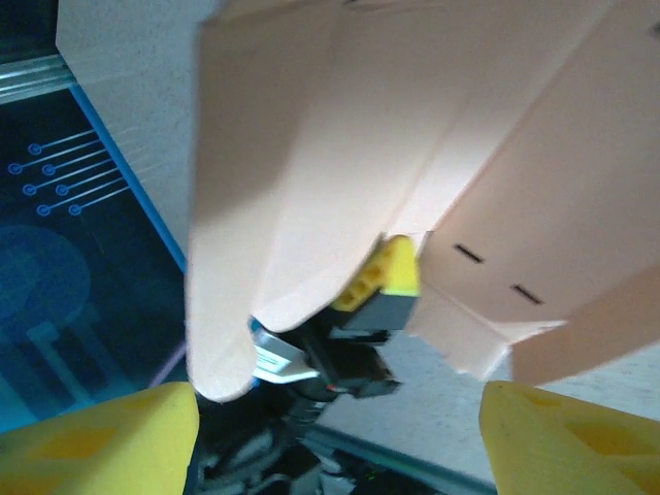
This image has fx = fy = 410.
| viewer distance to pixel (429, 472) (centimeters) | 47 |
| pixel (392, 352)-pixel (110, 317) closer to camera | pixel (392, 352) |
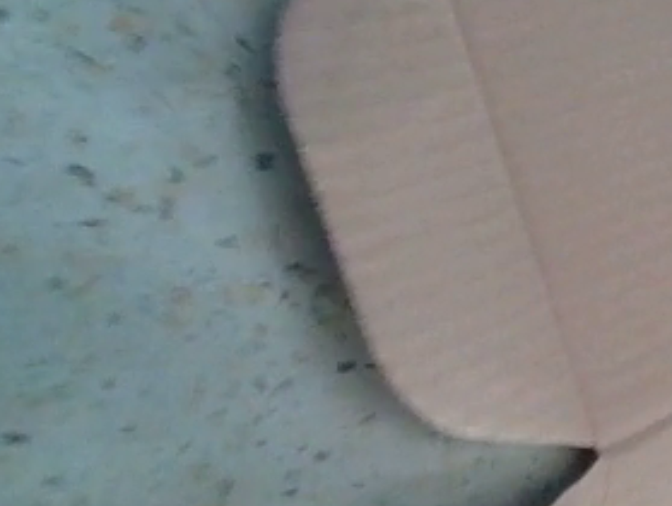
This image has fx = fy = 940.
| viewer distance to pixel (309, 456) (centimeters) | 14 |
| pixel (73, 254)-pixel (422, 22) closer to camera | pixel (73, 254) |
